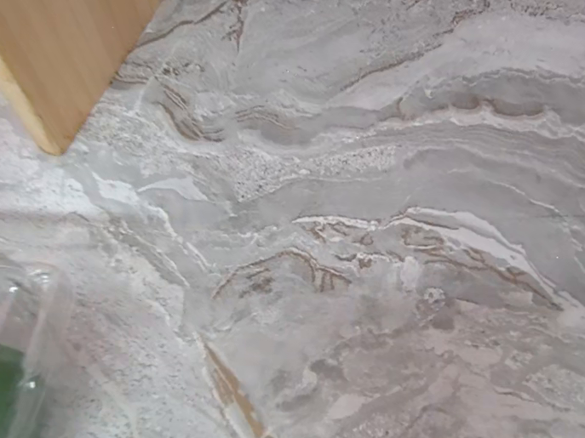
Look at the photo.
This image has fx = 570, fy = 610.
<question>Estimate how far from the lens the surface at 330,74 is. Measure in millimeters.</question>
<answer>348 millimeters.</answer>
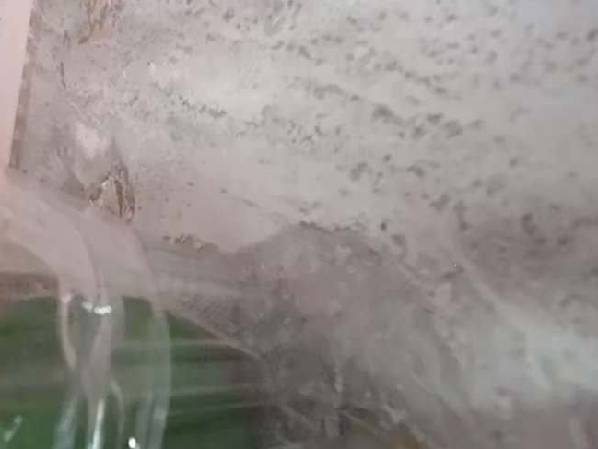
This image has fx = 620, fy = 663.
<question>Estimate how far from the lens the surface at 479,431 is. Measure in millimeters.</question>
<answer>105 millimeters.</answer>
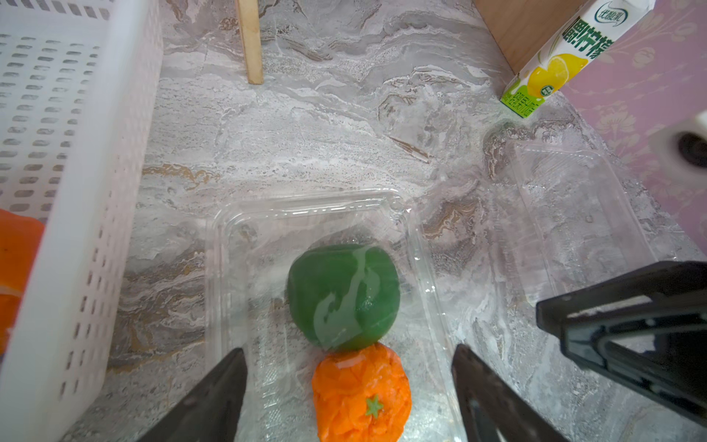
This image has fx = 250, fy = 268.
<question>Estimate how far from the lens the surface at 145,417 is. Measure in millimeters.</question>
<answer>149 millimeters.</answer>
